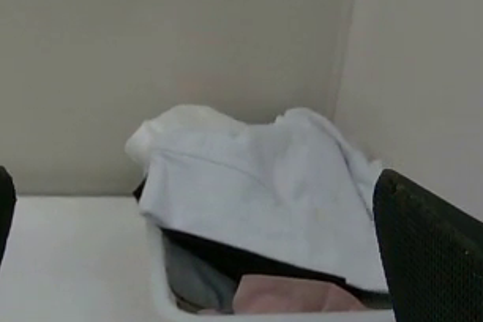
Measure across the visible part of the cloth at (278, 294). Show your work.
Real span: about 9.7 cm
Endpoints: (235, 294), (351, 294)
Span in pixels = 351 - 235 = 116 px
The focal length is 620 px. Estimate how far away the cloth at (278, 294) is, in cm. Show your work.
Depth = focal length * real span / span in pixels = 620 * 9.7 / 116 = 51.8 cm
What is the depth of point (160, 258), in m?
0.553
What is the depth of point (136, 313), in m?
0.633
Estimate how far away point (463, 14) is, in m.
0.552
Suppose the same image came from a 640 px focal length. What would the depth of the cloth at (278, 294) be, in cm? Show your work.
Depth = focal length * real span / span in pixels = 640 * 9.7 / 116 = 53.5 cm
